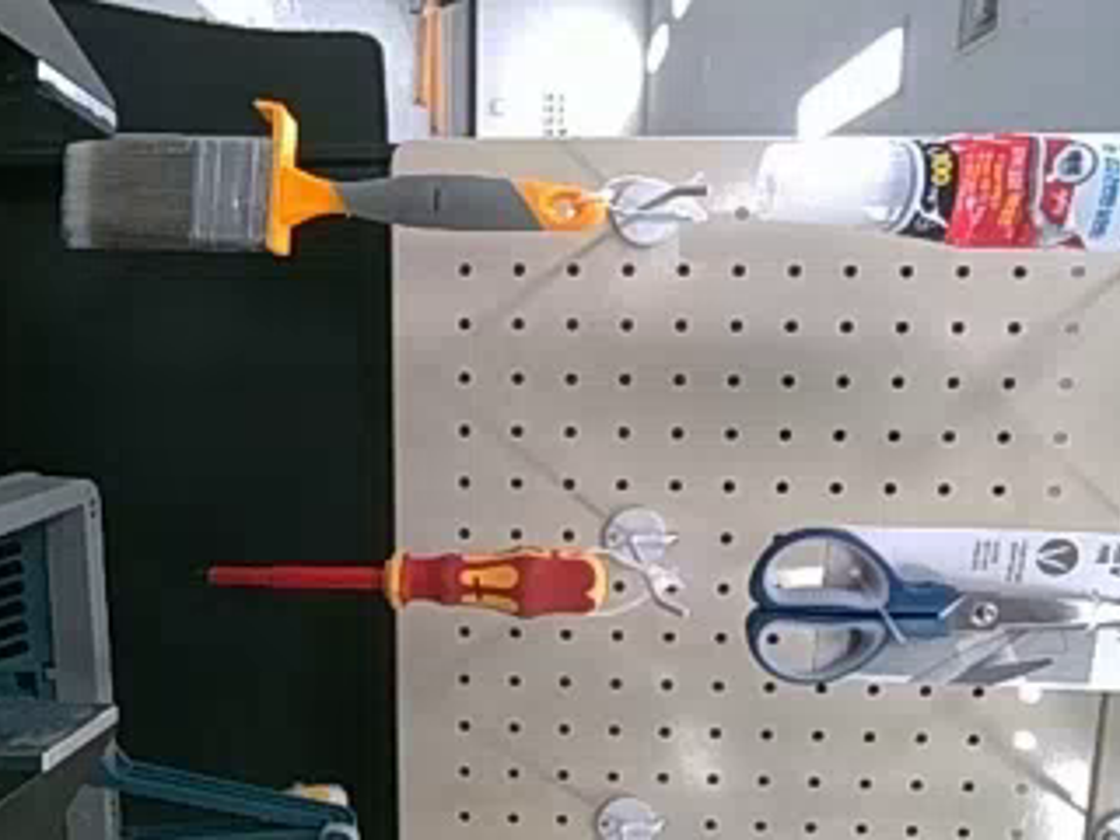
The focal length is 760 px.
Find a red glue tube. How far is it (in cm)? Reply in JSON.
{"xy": [971, 190], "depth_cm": 29.2}
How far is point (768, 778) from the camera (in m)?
0.437
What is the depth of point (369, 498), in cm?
44.1
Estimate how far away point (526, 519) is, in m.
0.424
